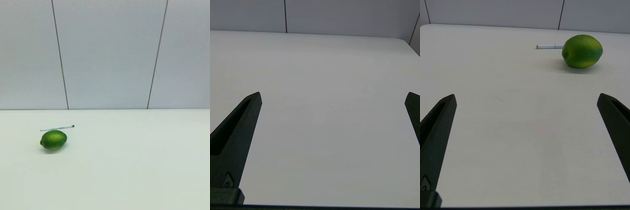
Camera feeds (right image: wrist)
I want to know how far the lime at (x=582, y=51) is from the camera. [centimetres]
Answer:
about 36.7 centimetres
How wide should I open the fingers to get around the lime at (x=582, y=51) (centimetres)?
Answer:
about 7.6 centimetres
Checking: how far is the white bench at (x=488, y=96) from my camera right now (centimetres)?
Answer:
about 32.0 centimetres
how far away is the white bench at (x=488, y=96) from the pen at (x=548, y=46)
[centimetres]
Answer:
about 24.7 centimetres
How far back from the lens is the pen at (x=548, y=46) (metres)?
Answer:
about 0.480 metres
